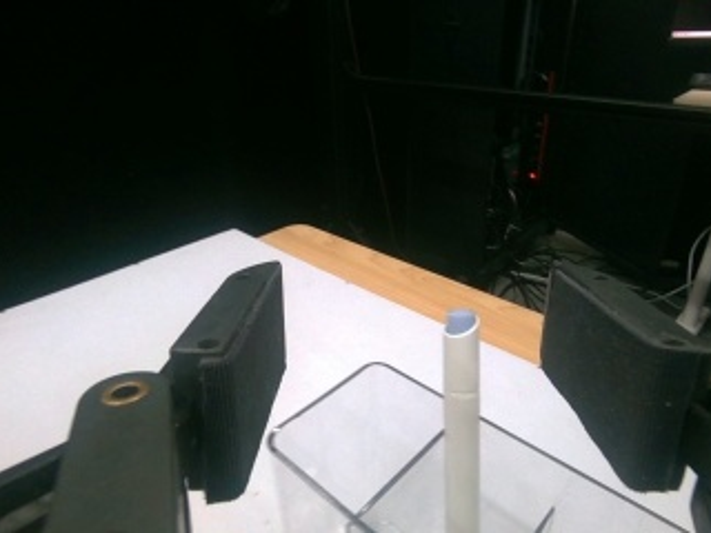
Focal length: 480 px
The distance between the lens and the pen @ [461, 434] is 0.17 m.
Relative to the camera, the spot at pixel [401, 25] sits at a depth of 1.40 m.
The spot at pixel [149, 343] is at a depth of 0.40 m.
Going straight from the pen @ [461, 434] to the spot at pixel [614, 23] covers 1.57 m.
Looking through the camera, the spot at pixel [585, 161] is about 1.68 m away.
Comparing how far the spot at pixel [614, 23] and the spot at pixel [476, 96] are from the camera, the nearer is the spot at pixel [476, 96].
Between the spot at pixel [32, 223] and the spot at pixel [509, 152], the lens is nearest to the spot at pixel [32, 223].
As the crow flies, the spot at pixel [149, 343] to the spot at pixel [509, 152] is 1.61 m.
